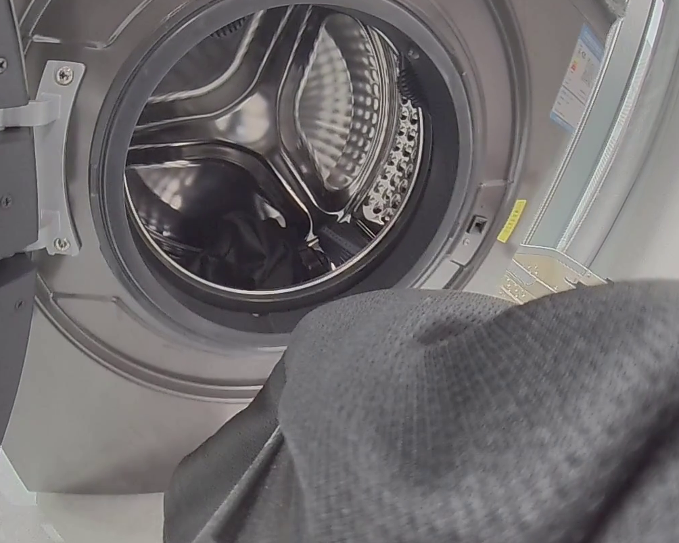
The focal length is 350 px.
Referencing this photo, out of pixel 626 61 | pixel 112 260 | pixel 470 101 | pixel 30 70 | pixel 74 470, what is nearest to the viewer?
pixel 30 70

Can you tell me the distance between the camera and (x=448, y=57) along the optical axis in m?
0.245

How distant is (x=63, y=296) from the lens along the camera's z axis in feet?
0.751

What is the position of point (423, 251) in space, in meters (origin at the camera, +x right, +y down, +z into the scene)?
(0.087, -0.020, 0.361)

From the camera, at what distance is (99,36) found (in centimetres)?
15.1

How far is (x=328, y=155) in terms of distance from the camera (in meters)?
0.577

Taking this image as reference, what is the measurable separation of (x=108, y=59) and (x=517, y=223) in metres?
0.429

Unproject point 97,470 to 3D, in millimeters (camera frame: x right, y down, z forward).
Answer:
(-294, 255, 350)

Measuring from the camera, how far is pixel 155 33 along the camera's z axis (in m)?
0.162

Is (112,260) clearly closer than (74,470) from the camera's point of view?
Yes

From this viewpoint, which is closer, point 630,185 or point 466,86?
point 466,86

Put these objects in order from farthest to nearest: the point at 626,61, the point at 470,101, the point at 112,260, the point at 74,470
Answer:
the point at 626,61
the point at 74,470
the point at 470,101
the point at 112,260

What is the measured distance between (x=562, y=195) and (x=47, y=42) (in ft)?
7.203

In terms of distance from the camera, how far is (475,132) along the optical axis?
0.994 ft

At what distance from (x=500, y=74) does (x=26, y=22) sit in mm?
360

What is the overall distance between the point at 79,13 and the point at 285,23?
1.186 feet

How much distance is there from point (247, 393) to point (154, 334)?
0.129 metres

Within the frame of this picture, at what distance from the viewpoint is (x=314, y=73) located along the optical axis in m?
0.487

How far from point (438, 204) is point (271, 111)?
0.290 metres

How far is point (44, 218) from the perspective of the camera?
0.187 m

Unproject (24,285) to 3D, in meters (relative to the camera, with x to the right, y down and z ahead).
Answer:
(-0.182, 0.012, 0.159)

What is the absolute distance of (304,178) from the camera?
0.573 metres

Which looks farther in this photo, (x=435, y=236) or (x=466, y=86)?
(x=435, y=236)
